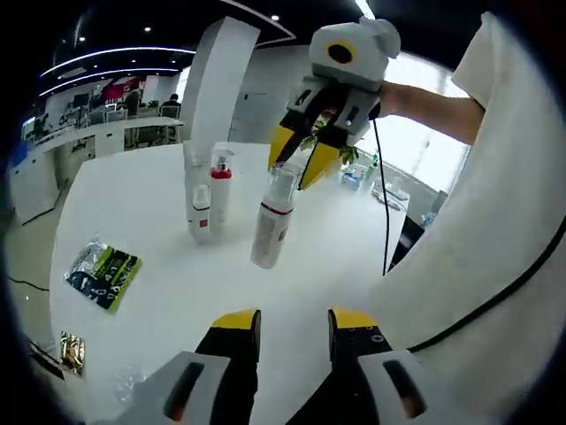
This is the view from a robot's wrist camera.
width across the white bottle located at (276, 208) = 3.0 cm
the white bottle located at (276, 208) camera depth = 17.1 cm
